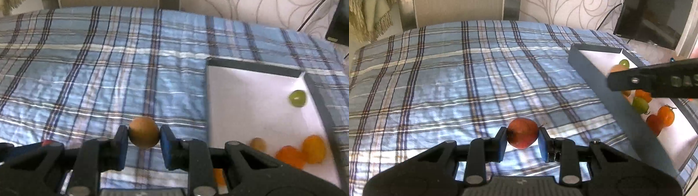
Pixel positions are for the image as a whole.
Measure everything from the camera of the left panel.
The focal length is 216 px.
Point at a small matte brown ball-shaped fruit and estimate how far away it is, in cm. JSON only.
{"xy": [143, 136], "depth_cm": 12.2}
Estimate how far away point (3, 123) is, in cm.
26.1
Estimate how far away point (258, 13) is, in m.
0.535
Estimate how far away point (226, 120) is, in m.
0.258
